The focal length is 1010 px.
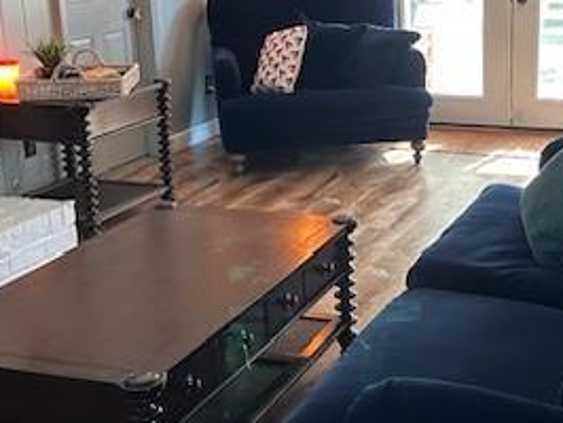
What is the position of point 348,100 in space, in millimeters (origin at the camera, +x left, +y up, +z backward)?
(-351, 584, -5297)

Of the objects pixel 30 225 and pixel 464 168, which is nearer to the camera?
pixel 30 225

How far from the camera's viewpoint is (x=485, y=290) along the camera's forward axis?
8.10 feet

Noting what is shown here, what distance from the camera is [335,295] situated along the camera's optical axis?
3380 millimetres

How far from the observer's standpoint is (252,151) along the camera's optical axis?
5351 millimetres

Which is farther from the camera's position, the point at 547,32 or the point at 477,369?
the point at 547,32

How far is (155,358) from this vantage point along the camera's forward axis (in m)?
2.22

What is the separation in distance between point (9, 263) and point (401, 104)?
2316 millimetres

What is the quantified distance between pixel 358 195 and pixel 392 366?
9.46 ft

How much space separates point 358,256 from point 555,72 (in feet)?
8.45

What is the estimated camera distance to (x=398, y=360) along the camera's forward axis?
2083 mm

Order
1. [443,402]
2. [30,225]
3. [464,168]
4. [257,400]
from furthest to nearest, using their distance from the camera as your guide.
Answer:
[464,168], [30,225], [257,400], [443,402]

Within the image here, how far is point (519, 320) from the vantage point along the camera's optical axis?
7.37ft

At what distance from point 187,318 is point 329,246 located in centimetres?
65

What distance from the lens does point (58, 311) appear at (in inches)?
98.8

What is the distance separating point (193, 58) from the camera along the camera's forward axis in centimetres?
613

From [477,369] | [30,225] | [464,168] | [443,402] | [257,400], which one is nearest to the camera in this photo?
[443,402]

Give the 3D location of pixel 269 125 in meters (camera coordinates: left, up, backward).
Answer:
(0.05, 0.45, -5.29)

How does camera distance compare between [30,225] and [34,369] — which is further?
[30,225]

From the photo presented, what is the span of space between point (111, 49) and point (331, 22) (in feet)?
4.08

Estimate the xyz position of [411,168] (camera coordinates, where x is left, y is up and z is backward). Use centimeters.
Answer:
(-69, 23, -535)

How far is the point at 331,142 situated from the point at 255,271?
274 cm

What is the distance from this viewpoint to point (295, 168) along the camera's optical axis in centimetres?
548
